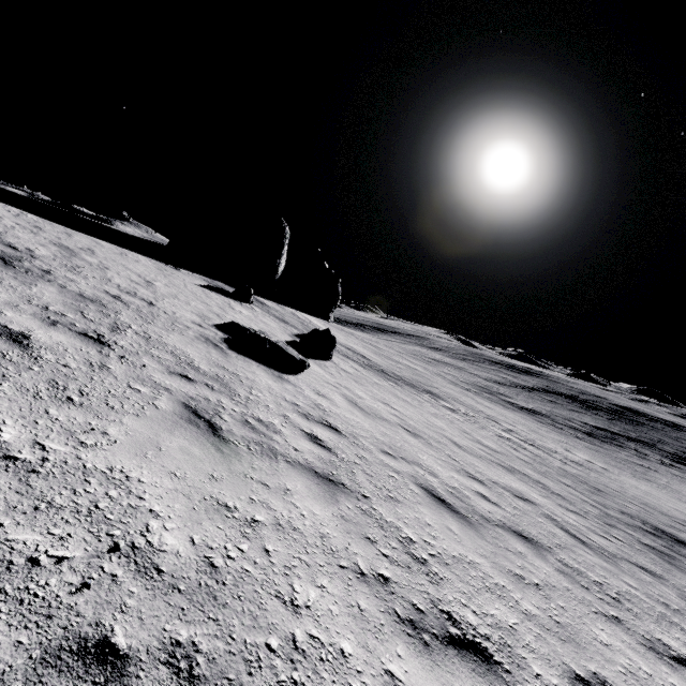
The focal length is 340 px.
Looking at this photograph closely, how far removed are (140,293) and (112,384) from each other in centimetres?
630

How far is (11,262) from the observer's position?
6.61 metres

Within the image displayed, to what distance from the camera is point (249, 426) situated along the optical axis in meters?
4.93

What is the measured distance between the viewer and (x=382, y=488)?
523 centimetres

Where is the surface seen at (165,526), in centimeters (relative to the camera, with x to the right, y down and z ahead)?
(-133, 138, 257)

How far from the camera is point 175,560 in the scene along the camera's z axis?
235 centimetres

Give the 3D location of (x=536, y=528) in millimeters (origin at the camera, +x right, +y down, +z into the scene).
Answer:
(3913, 3761, 6938)

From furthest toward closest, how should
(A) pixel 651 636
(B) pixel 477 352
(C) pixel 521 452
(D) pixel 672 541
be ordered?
1. (B) pixel 477 352
2. (C) pixel 521 452
3. (D) pixel 672 541
4. (A) pixel 651 636

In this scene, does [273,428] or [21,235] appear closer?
[273,428]

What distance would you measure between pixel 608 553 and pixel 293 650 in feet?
28.6

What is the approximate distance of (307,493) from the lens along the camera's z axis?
4016mm

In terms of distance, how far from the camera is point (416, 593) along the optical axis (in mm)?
3289

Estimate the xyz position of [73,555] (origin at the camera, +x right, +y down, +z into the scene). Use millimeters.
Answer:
(-1615, 1275, 2055)

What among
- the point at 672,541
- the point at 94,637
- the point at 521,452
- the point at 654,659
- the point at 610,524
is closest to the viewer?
the point at 94,637

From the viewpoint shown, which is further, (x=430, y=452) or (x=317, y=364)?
(x=317, y=364)

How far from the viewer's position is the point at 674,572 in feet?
27.9

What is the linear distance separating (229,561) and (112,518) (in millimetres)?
890

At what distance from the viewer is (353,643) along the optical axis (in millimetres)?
2416

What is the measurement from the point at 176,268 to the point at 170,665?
19.8 m

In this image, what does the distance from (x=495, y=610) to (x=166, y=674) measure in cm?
341

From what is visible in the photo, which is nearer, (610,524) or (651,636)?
(651,636)

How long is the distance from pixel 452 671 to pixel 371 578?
2.84 ft

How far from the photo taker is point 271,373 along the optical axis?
27.3ft
